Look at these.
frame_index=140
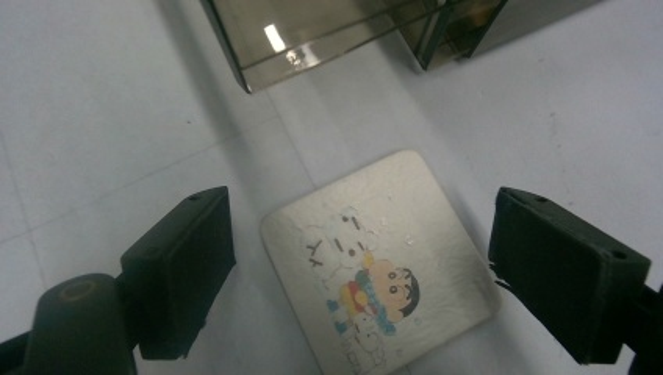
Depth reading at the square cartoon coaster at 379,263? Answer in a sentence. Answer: Measured from the camera, the square cartoon coaster at 379,263 is 10.7 cm away.
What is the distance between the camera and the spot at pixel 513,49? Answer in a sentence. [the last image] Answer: The photo places the spot at pixel 513,49 at a depth of 12.8 cm.
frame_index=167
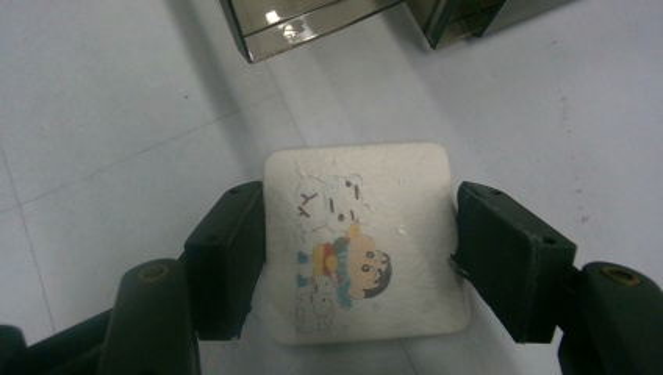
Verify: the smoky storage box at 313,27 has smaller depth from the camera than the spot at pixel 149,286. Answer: no
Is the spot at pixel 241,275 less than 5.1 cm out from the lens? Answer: no
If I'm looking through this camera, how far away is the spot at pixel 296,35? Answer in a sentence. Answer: Looking through the camera, the spot at pixel 296,35 is about 12.2 cm away.
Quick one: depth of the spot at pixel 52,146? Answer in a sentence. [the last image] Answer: In camera coordinates, the spot at pixel 52,146 has a depth of 11.4 cm.
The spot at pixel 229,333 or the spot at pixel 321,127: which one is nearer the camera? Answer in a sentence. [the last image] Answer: Of the spot at pixel 321,127 and the spot at pixel 229,333, the one nearer the lens is the spot at pixel 229,333.
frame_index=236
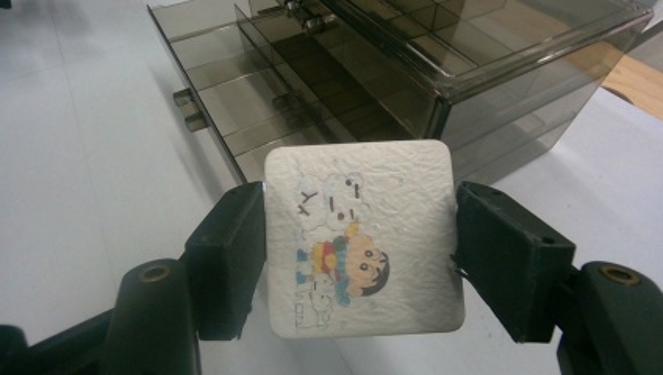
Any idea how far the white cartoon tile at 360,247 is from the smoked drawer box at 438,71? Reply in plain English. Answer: Straight-line distance, the white cartoon tile at 360,247 to the smoked drawer box at 438,71: 8.3 cm.
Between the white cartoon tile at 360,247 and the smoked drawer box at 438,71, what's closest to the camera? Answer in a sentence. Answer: The white cartoon tile at 360,247 and the smoked drawer box at 438,71 differ in depth, and the closer of them is the white cartoon tile.
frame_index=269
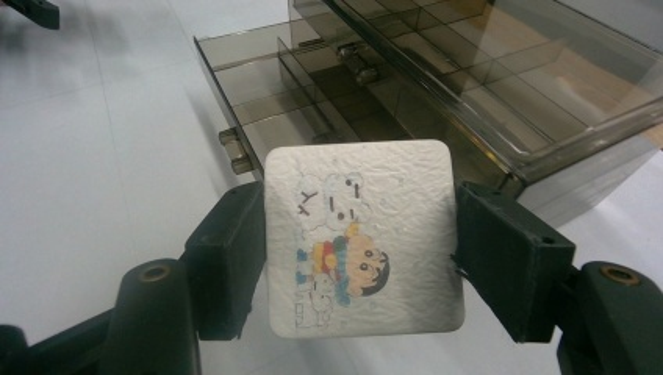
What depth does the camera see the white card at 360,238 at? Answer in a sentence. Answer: The white card at 360,238 appears at a camera distance of 8.8 cm.
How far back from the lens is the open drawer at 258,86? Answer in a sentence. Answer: Seen from the camera, the open drawer at 258,86 lies at a depth of 29.5 cm.
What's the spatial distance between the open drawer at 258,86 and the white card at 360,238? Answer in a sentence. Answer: Going straight from the open drawer at 258,86 to the white card at 360,238 covers 24.0 cm.
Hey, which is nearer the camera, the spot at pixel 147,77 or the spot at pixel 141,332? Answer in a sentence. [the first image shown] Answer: When the spot at pixel 147,77 and the spot at pixel 141,332 are compared by distance to the camera, the closer is the spot at pixel 141,332.
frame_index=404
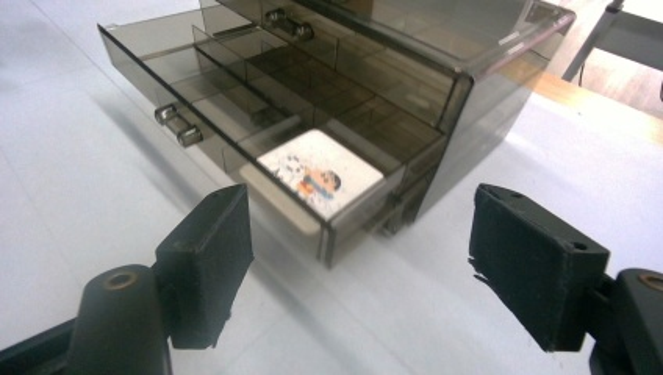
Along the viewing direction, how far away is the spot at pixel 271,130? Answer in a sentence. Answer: Looking through the camera, the spot at pixel 271,130 is about 23.6 cm away.
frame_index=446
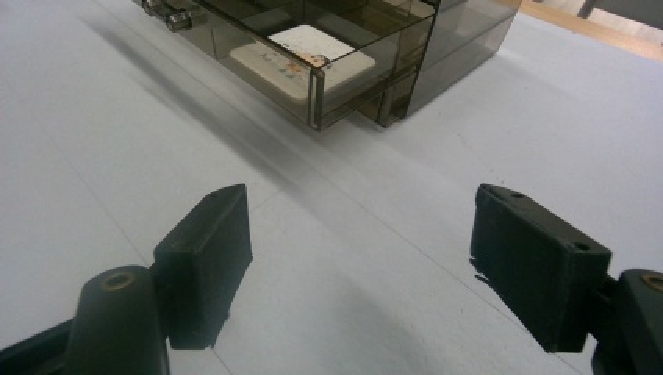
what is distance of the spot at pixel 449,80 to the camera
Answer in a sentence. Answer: From the lens, the spot at pixel 449,80 is about 23.7 cm away.
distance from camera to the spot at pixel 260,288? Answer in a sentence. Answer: Looking through the camera, the spot at pixel 260,288 is about 14.6 cm away.
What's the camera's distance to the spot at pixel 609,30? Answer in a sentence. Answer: The photo places the spot at pixel 609,30 at a depth of 35.9 cm.
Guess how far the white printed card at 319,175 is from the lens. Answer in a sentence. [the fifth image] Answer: The white printed card at 319,175 lies at roughly 18.2 cm from the camera.
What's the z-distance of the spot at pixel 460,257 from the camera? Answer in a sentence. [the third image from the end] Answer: The spot at pixel 460,257 sits 8.8 cm from the camera.
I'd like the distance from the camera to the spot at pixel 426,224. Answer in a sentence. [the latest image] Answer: The estimated depth of the spot at pixel 426,224 from the camera is 17.2 cm.
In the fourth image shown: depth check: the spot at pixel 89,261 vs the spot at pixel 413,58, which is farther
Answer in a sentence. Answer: Between the spot at pixel 413,58 and the spot at pixel 89,261, the one that lies farther from the camera is the spot at pixel 89,261.
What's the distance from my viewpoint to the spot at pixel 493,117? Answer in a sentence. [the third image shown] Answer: The photo places the spot at pixel 493,117 at a depth of 15.5 cm.
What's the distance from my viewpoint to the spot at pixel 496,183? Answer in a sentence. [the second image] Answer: Seen from the camera, the spot at pixel 496,183 lies at a depth of 11.3 cm.
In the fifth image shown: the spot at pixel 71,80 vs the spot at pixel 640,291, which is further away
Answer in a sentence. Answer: Measured from the camera, the farther of the spot at pixel 71,80 and the spot at pixel 640,291 is the spot at pixel 71,80.
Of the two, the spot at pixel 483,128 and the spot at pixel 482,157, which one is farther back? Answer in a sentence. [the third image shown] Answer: Between the spot at pixel 483,128 and the spot at pixel 482,157, the greater distance from the camera belongs to the spot at pixel 482,157.
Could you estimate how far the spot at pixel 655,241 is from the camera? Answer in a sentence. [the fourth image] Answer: The estimated depth of the spot at pixel 655,241 from the camera is 22.6 cm.
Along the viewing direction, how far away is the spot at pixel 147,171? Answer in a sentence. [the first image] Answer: The camera is separated from the spot at pixel 147,171 by 11.9 cm.
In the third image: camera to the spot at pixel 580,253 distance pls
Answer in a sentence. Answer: Relative to the camera, the spot at pixel 580,253 sits at a depth of 20.2 cm.
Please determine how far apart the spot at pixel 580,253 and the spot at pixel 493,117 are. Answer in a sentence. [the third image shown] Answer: The spot at pixel 580,253 and the spot at pixel 493,117 sit about 11.4 cm from each other.
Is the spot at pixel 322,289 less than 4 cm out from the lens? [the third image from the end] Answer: no
